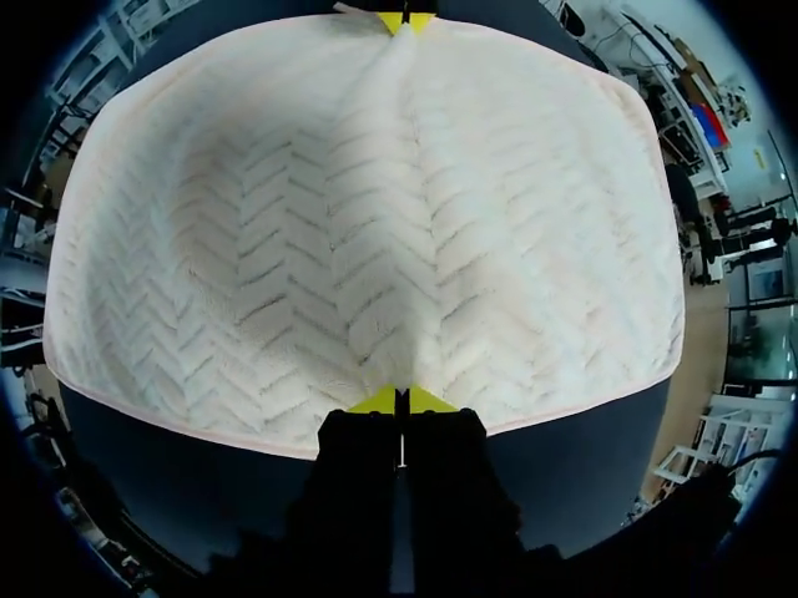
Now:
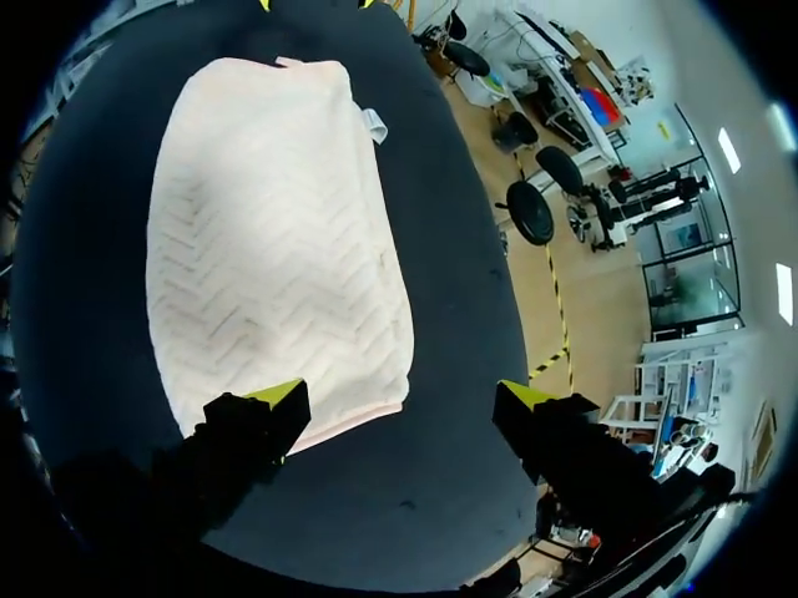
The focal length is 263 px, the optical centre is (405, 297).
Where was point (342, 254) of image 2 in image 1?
[559, 255]
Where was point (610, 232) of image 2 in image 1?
[709, 266]
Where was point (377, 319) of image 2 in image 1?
[583, 351]
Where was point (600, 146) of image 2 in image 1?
[713, 170]
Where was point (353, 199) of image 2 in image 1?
[564, 183]
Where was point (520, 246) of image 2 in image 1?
hidden
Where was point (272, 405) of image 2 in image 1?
on the gripper
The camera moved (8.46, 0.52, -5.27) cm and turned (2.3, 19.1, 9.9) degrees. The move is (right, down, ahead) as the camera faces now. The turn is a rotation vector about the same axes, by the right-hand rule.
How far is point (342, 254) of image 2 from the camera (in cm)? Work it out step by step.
Match in image 1: (559, 255)
Lens distortion: too large to triangulate
Depth ≈ 20.2 cm
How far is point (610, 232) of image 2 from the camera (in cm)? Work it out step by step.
Match in image 1: (709, 266)
Lens distortion: too large to triangulate
Depth ≈ 172.9 cm
